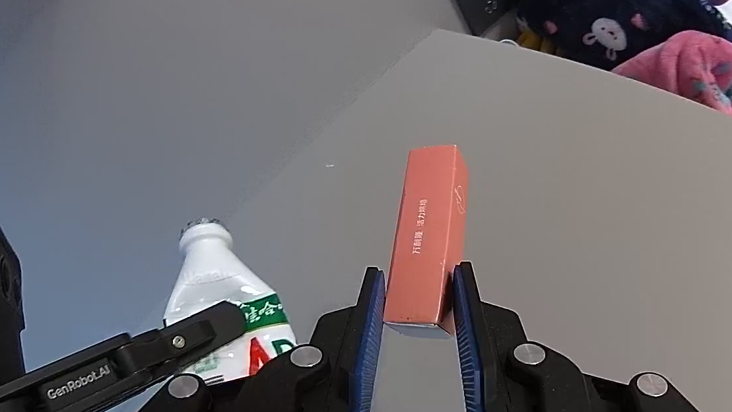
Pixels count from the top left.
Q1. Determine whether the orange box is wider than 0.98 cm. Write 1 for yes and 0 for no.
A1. 1

